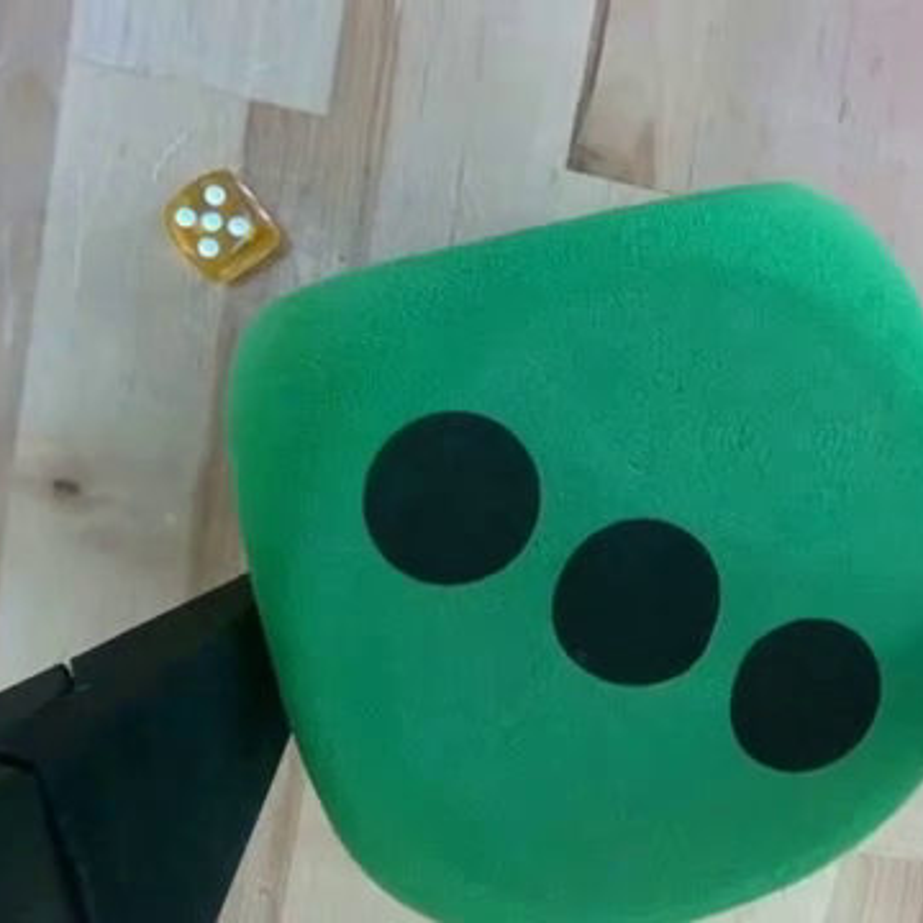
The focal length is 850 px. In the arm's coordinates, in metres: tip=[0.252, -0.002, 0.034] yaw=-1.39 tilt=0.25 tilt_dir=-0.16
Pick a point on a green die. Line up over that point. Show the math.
Green die: at (603, 447)
Spot straight below the gripper: (645, 600)
Offset right in the picture: about -0.009 m
Offset up in the picture: about 0.023 m
Picture right, in the arm's axes = (cos(yaw), sin(yaw)) = (cos(-1.39), sin(-1.39)) = (0.180, -0.984)
Picture up, in the arm's axes = (-sin(yaw), cos(yaw)) = (0.984, 0.180)
Move = offset right * picture right + offset up * picture up = -0.009 * (0.180, -0.984) + 0.023 * (0.984, 0.180) = (0.021, 0.013) m
New position = tip + move = (0.252, -0.002) + (0.021, 0.013) = (0.273, 0.011) m
Distance to move = sqrt(0.021^2 + 0.013^2) = 0.025 m
Already lined up (within 0.02 m)? 0.025 >= 0.02, so no
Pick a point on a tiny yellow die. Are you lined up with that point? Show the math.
Tiny yellow die: at (221, 226)
Spot straight below the gripper: (645, 600)
Offset right in the picture: about -0.066 m
Offset up in the picture: about 0.053 m
Picture right, in the arm's axes = (cos(yaw), sin(yaw)) = (cos(-1.39), sin(-1.39)) = (0.180, -0.984)
Picture up, in the arm's axes = (-sin(yaw), cos(yaw)) = (0.984, 0.180)
Move = offset right * picture right + offset up * picture up = -0.066 * (0.180, -0.984) + 0.053 * (0.984, 0.180) = (0.040, 0.074) m
New position = tip + move = (0.252, -0.002) + (0.040, 0.074) = (0.292, 0.072) m
Distance to move = sqrt(0.040^2 + 0.074^2) = 0.084 m
Lined up (within 0.02 m)? 0.084 >= 0.02, so no
